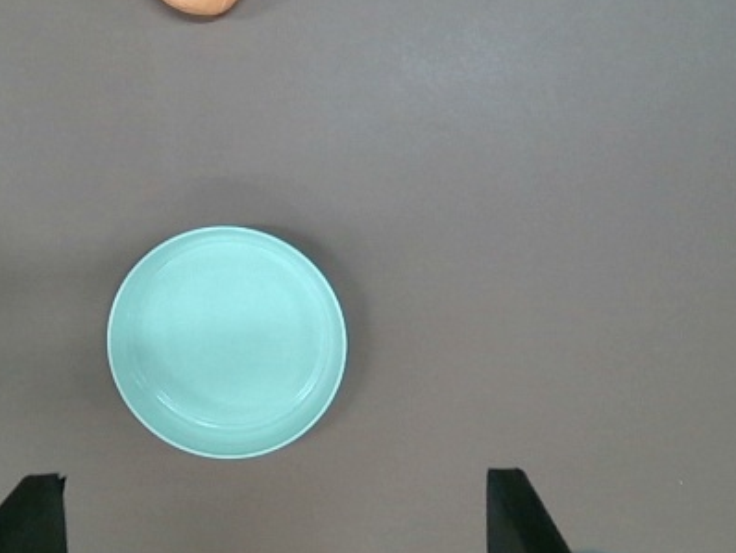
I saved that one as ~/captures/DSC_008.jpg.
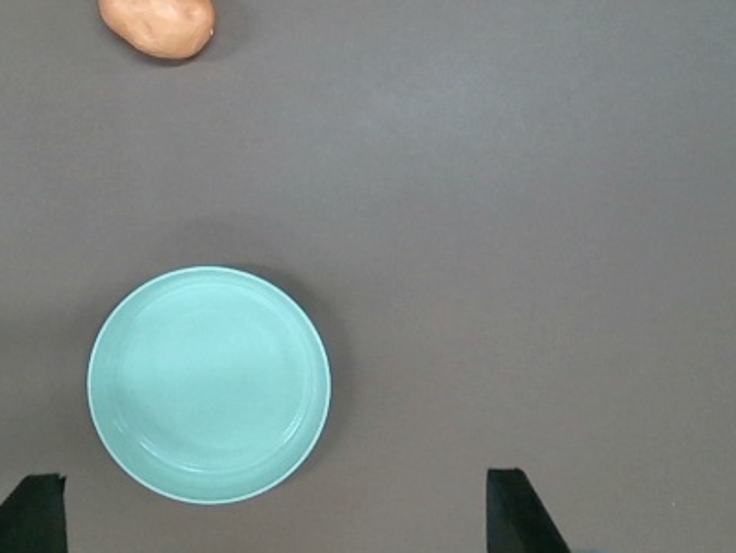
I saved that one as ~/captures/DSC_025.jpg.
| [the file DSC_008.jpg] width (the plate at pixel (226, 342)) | 199mm |
